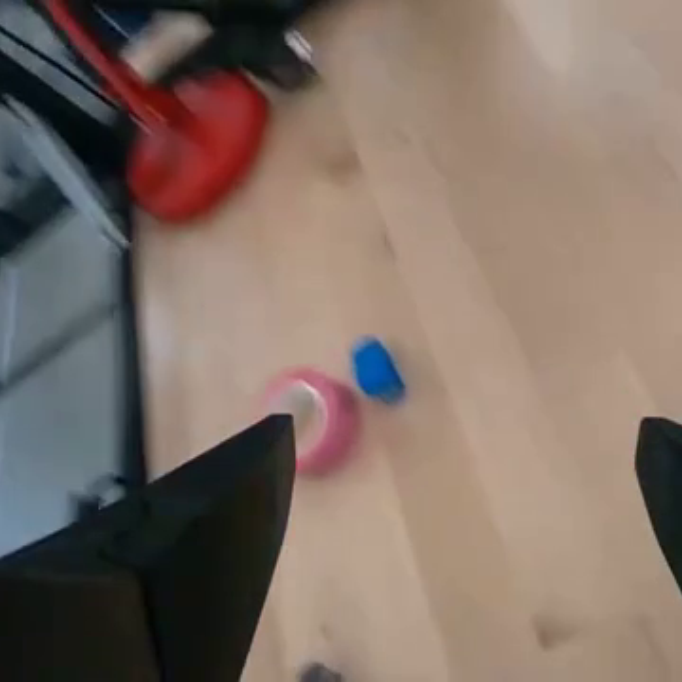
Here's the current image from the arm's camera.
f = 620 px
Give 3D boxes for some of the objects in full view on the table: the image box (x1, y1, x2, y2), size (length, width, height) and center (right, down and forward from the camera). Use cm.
blue block: [352, 337, 405, 404]; [3.6, 2.2, 2.0]; [2.3, 1.7, 36.2] cm

